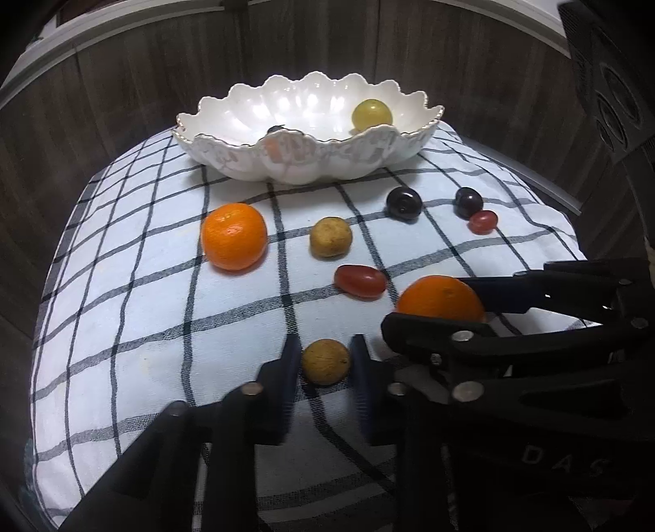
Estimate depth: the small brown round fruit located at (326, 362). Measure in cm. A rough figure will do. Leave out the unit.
10

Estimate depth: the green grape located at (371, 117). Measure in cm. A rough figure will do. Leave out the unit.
23

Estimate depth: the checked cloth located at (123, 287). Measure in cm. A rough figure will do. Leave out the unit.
15

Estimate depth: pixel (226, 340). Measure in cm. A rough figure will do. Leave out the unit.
13

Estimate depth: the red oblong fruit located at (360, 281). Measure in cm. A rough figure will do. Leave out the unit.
14

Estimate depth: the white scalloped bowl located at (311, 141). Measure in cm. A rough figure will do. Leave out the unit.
14

